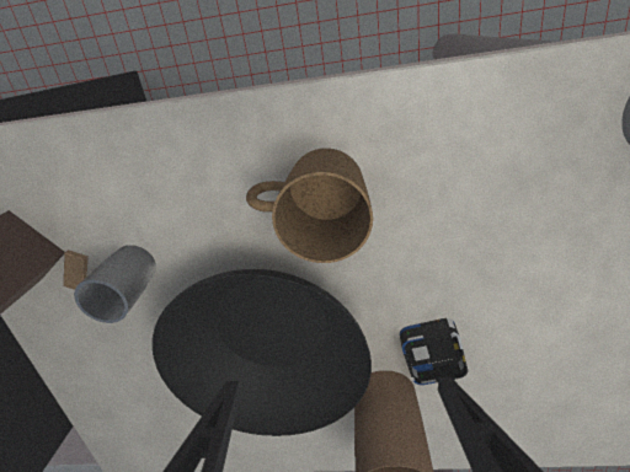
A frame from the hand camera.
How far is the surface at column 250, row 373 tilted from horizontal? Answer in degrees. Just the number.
40
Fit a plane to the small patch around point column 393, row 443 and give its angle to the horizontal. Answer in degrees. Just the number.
90
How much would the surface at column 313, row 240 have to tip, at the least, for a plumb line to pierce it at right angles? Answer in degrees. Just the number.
87
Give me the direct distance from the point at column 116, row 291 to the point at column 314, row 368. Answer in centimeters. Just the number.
26
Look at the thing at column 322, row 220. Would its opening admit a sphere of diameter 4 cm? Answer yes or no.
Yes.
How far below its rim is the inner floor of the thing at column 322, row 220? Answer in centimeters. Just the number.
8
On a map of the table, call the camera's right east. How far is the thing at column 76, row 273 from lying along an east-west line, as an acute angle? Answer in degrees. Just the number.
70
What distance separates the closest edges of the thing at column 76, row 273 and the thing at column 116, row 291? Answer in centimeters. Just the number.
3
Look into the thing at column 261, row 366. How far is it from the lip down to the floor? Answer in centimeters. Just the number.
7
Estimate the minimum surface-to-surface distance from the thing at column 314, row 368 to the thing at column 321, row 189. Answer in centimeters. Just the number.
4
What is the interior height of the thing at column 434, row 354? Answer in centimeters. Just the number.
2
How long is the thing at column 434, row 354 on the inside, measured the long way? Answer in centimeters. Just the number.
7
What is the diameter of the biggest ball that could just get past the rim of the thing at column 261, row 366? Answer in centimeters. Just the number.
25
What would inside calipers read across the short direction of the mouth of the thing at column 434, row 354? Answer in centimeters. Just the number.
6
